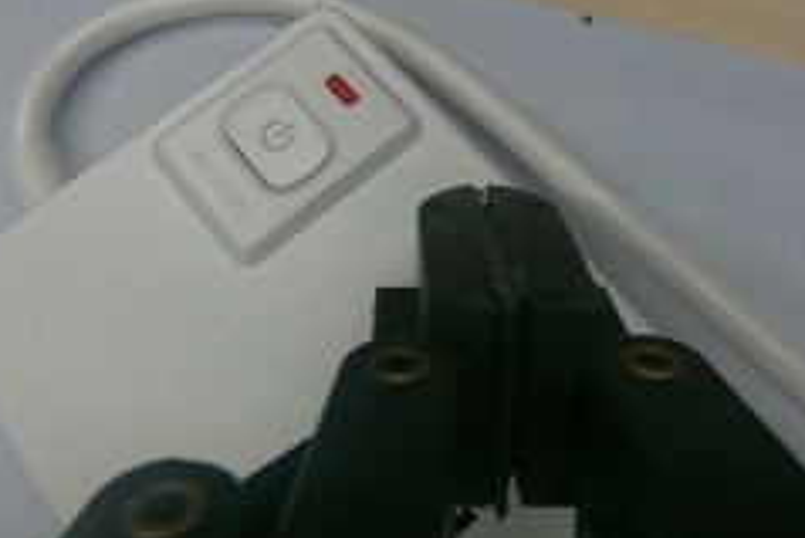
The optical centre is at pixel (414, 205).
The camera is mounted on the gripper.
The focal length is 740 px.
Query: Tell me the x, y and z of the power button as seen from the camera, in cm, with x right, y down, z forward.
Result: -2.2, -1.1, 12.2
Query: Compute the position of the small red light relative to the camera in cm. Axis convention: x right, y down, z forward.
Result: -1.3, -2.0, 12.6
